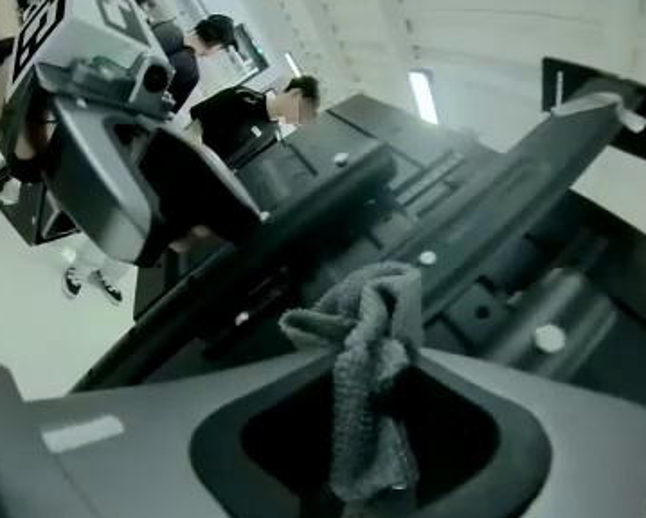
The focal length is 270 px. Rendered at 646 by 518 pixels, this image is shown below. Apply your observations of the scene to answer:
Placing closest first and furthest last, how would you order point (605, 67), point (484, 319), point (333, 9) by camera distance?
point (484, 319) → point (605, 67) → point (333, 9)

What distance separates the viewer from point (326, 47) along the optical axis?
116.88 inches

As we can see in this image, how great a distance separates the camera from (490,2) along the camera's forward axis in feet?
3.059

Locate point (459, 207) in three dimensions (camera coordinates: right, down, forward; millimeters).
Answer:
(115, -41, 208)

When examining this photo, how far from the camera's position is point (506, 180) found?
0.195 meters

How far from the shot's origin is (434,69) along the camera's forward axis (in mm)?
1821

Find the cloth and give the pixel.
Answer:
(366,401)

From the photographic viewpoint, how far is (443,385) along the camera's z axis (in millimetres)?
78

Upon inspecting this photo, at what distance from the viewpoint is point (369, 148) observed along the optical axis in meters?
0.242

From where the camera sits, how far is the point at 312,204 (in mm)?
244

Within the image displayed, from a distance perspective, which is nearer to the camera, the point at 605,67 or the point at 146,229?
the point at 146,229

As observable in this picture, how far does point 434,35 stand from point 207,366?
7.793ft

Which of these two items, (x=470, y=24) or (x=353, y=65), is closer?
(x=470, y=24)

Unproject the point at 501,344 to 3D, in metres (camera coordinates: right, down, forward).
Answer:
(0.088, 0.047, 0.120)

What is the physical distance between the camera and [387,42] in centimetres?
182.4

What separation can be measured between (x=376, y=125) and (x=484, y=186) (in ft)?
1.244

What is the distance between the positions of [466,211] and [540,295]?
4.11 inches

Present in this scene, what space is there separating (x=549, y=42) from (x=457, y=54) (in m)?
0.786
